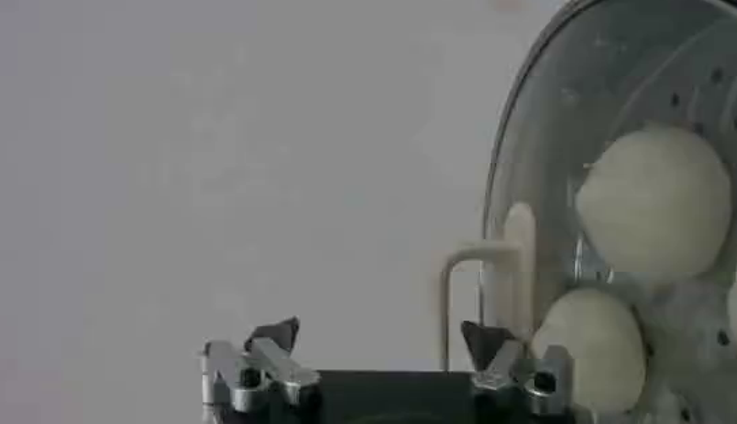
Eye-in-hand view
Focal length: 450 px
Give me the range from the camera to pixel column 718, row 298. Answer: 0.204 m.
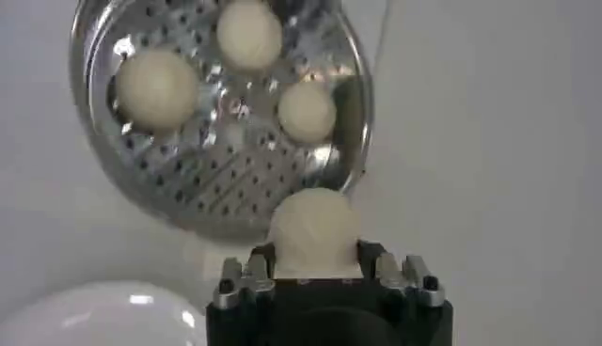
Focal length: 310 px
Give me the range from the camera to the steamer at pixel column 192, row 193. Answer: 0.322 m.
